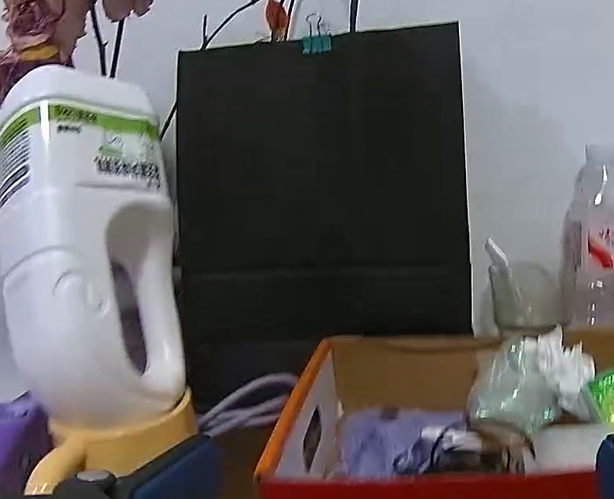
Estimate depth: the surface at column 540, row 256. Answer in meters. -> Approximately 0.572m.
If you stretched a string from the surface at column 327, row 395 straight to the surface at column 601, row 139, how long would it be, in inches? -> roughly 14.7in
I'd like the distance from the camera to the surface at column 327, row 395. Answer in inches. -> Around 17.2in.
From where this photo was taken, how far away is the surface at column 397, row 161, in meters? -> Approximately 0.474m.
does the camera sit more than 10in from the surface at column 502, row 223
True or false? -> True
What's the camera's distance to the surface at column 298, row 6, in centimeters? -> I'd estimate 58.1cm.
